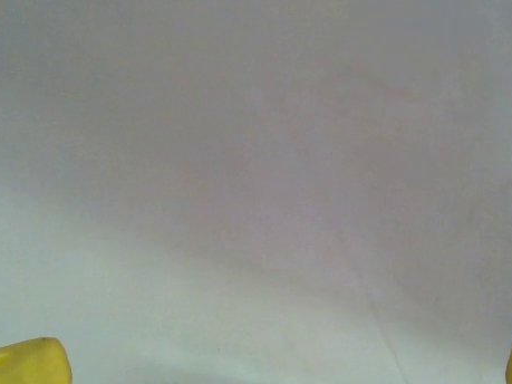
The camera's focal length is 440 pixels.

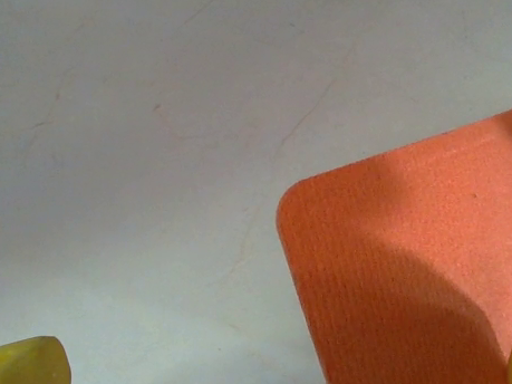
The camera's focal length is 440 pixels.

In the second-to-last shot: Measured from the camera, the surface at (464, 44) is 14.6 inches away.
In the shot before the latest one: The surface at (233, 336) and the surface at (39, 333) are 3.9 inches apart.
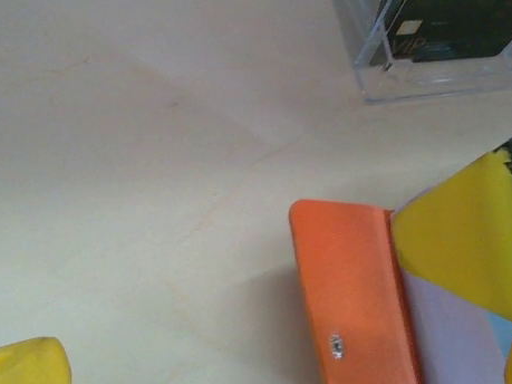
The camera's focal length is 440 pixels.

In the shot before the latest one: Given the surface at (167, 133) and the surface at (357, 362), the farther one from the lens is the surface at (167, 133).
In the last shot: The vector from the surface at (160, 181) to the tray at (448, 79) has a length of 6.5 inches.
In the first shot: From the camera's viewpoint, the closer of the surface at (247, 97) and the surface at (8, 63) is the surface at (8, 63).
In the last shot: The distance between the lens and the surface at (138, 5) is 8.2 inches.
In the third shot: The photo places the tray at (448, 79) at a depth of 9.3 inches.
